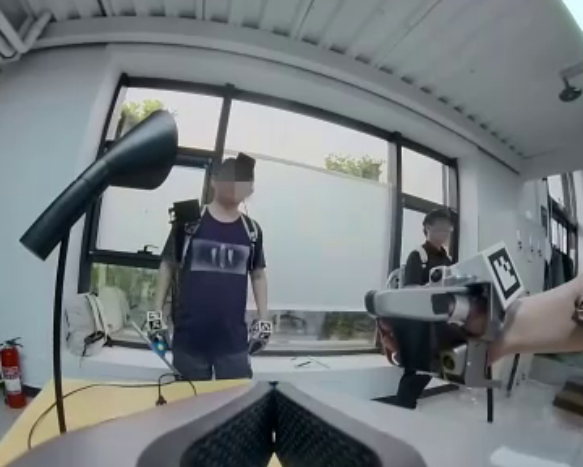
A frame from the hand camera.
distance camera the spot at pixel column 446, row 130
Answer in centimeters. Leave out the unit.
235
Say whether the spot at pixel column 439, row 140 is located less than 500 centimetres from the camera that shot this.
Yes
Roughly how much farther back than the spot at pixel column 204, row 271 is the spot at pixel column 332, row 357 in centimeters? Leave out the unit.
89
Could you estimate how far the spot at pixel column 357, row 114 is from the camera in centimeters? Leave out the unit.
224
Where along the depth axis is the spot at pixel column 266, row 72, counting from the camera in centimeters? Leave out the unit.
178
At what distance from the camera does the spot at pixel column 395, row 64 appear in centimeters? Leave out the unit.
190
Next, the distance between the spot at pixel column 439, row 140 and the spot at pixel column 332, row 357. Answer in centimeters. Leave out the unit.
248
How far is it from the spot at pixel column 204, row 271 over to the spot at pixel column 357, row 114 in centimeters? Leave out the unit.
205
